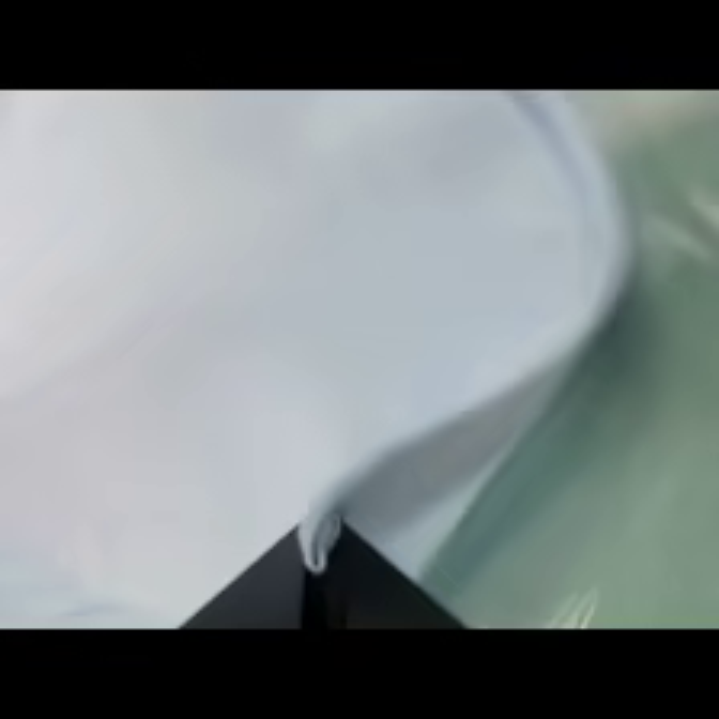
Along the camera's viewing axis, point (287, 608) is 5.5 inches out.
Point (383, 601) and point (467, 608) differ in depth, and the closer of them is point (383, 601).
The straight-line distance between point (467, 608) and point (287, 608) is 3.4 inches.
